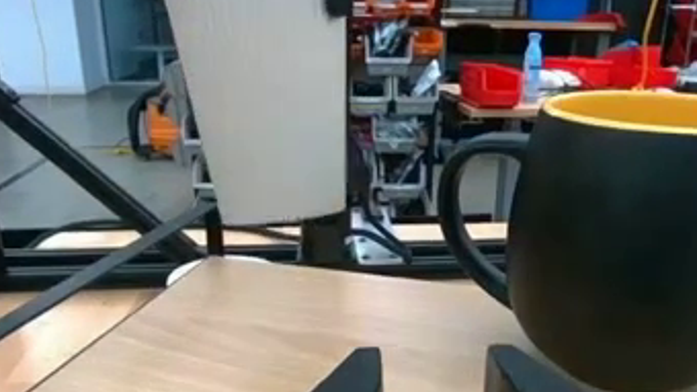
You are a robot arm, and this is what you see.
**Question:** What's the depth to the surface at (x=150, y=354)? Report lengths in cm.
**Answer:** I'd say 28.8cm.

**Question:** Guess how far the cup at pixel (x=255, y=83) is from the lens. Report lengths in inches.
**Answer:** Close to 10.8in.

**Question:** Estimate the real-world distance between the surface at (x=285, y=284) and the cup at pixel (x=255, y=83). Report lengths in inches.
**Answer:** Roughly 5.1in.

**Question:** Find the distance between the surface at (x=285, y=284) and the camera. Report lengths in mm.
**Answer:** I'd estimate 363mm.

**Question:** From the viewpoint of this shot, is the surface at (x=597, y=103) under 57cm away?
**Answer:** Yes.

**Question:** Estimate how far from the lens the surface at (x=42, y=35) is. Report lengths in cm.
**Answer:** Estimated at 524.4cm.

